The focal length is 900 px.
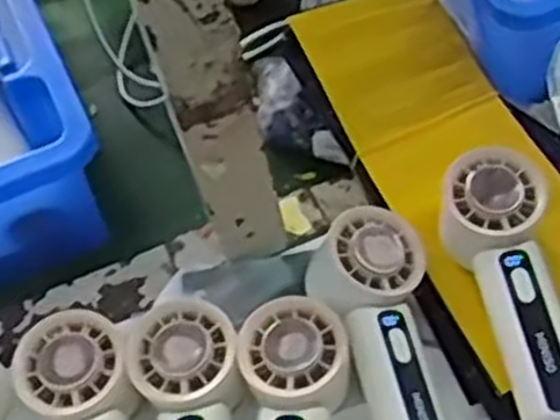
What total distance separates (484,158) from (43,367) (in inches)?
10.29

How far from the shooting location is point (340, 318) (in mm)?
489

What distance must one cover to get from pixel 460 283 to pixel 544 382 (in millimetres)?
86

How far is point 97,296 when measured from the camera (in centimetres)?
57.5

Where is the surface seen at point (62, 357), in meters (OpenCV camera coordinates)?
(-0.112, 0.077, 0.487)

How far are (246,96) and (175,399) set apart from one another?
0.161 metres

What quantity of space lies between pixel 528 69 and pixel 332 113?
136 millimetres

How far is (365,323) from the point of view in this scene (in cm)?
48.8

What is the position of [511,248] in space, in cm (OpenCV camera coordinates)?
(12.7, 2.1, 48.0)

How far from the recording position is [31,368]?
49.1 cm

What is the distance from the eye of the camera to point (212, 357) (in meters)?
0.484

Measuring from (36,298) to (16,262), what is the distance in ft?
0.082

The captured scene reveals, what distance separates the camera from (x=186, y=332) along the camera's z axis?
490 millimetres

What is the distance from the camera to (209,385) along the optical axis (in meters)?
0.479

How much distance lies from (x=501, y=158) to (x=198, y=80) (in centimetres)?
17.4

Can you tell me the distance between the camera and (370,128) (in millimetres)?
589

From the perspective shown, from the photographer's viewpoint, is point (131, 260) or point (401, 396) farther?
point (131, 260)

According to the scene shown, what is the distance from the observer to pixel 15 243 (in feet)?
1.867

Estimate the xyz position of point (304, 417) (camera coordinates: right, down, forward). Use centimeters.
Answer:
(1.3, 10.9, 47.2)
